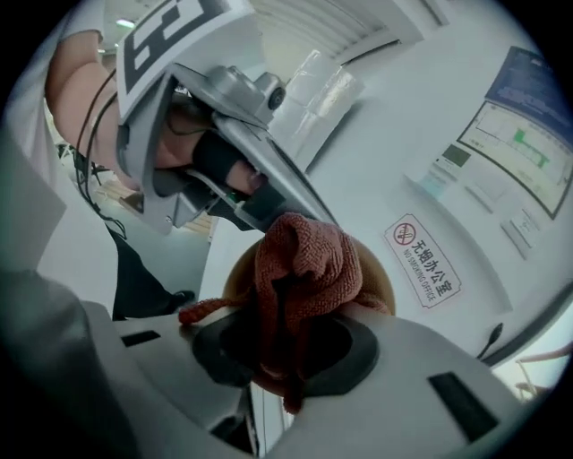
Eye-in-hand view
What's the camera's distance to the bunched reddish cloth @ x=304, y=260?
The camera is 2.9in from the bunched reddish cloth @ x=304, y=260.
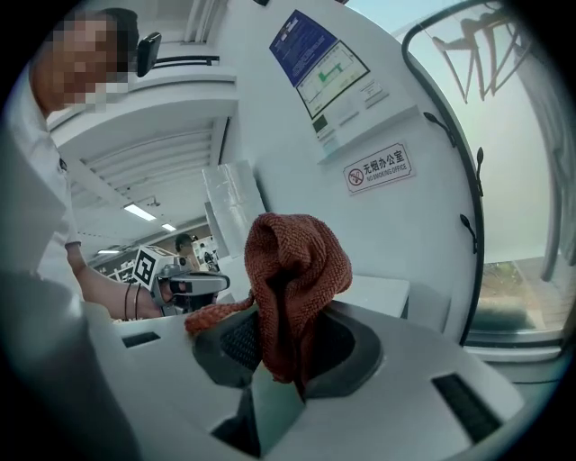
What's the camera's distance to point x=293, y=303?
The camera is 3.0in from point x=293, y=303.
